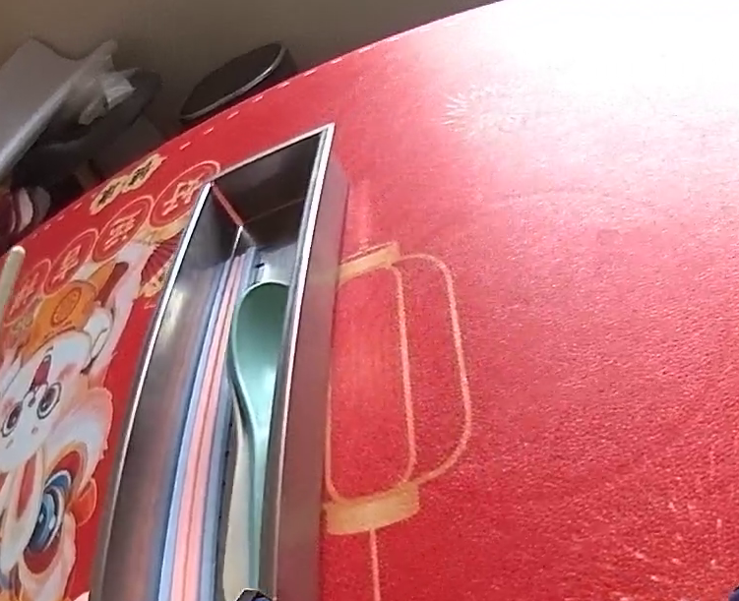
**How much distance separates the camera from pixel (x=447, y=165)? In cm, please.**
About 35.1 cm.

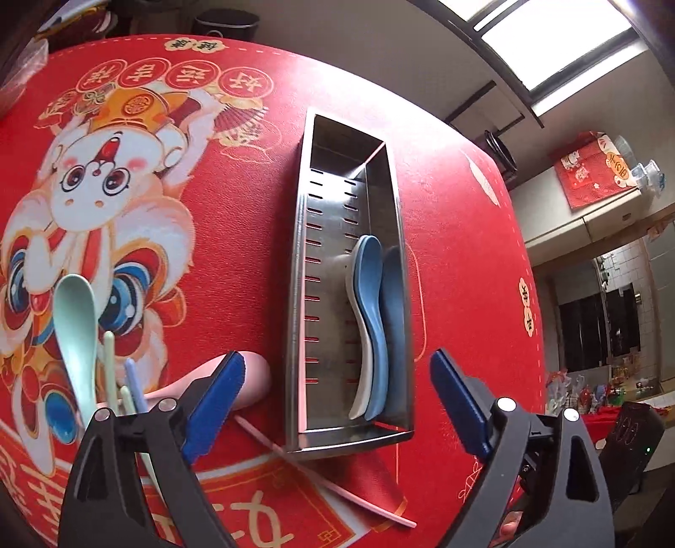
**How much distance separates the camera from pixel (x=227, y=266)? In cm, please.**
About 17.8 cm.

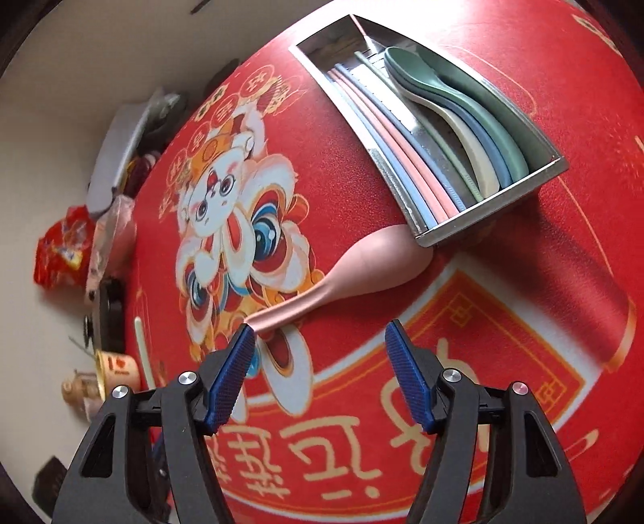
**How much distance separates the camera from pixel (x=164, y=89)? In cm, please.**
About 77.2 cm.

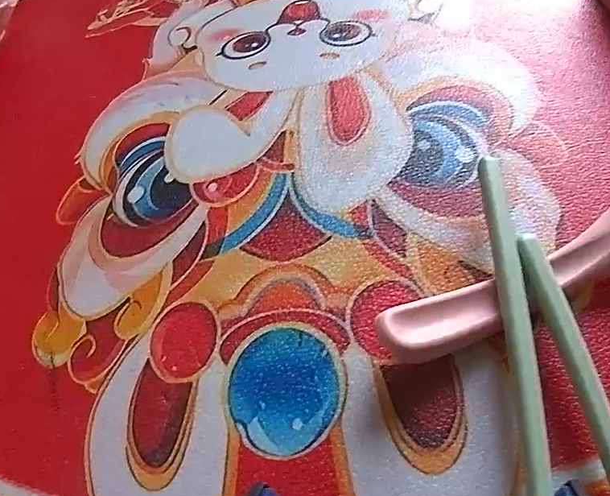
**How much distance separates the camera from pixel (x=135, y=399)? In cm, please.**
About 14.4 cm.

